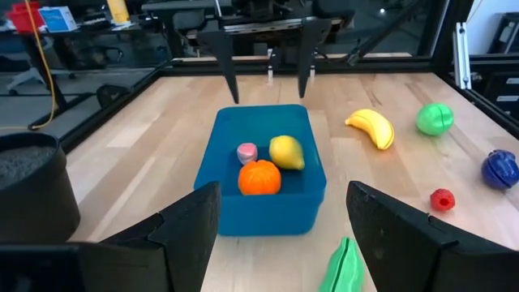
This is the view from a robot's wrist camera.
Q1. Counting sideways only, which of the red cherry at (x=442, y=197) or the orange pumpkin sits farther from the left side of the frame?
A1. the red cherry

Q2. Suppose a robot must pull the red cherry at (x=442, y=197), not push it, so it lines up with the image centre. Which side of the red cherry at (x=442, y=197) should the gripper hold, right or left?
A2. left

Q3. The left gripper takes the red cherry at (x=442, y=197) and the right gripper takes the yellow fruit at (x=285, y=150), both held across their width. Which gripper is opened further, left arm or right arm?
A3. right arm

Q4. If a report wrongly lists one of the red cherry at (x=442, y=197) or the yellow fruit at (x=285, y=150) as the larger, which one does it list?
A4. the red cherry

